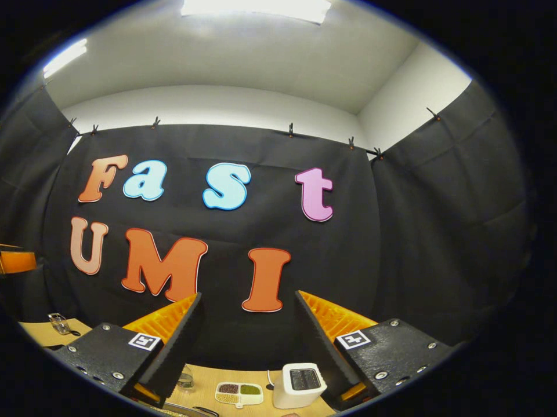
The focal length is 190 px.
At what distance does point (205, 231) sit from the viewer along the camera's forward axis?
588 mm

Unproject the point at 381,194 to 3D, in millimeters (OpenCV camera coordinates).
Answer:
(494, -74, 786)

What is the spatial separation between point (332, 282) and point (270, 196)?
0.439 m

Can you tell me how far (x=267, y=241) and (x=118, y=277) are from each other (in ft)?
2.017

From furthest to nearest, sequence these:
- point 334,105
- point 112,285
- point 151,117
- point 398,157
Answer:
1. point 334,105
2. point 151,117
3. point 398,157
4. point 112,285

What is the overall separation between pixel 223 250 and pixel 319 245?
347 mm

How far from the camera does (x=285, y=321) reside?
0.571 metres

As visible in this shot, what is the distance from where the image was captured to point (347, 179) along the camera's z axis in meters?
0.779

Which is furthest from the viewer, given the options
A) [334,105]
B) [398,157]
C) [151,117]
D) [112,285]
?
[334,105]

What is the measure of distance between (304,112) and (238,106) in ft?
1.764

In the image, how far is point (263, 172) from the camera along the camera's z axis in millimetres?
688

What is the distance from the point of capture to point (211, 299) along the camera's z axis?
0.541 m

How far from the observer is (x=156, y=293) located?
0.497 metres

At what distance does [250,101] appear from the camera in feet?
4.175

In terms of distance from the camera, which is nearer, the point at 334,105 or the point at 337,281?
the point at 337,281

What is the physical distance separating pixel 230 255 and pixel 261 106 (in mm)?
1305

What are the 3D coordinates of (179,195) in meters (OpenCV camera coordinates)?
(-0.355, -0.056, 0.602)

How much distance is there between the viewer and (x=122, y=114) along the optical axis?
0.972 metres

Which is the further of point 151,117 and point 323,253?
point 151,117

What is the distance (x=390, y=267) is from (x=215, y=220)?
0.733m

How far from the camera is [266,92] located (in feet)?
4.361

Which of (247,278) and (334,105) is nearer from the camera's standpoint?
(247,278)

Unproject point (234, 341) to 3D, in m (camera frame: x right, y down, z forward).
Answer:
(-0.140, 0.571, 0.515)
